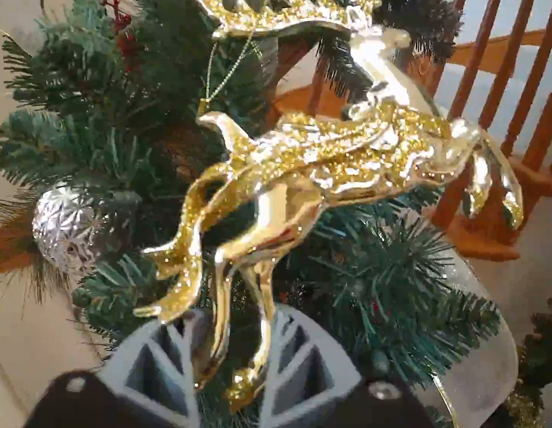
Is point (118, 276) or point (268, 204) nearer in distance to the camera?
point (268, 204)

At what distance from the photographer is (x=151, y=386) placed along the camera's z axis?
0.082 metres

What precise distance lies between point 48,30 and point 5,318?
148.4 cm

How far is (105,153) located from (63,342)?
1341 millimetres

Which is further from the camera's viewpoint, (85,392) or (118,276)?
(118,276)

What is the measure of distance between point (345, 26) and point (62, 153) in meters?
0.159

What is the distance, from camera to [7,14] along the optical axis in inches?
9.31

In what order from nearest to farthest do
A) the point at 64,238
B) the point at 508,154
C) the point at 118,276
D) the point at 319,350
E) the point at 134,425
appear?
the point at 134,425 → the point at 319,350 → the point at 118,276 → the point at 64,238 → the point at 508,154

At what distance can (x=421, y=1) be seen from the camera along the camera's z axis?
41.7 cm

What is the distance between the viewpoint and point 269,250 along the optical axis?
0.350ft

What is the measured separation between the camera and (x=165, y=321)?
0.096m

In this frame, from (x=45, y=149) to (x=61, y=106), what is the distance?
0.030m

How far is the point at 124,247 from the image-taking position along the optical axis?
249mm

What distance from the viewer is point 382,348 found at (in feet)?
0.752

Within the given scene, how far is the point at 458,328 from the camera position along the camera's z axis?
0.682 feet

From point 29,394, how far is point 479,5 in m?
1.619

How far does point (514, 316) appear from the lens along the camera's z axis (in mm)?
988

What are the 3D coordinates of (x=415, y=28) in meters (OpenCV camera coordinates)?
(0.166, -0.215, 0.433)

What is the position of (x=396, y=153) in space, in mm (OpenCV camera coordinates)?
(35, -18, 112)

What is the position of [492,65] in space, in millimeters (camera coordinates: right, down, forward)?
(471, -317, 797)

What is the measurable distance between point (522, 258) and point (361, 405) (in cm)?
105.5

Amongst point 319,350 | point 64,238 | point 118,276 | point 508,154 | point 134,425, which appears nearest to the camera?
point 134,425

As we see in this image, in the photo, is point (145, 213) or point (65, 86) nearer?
point (65, 86)
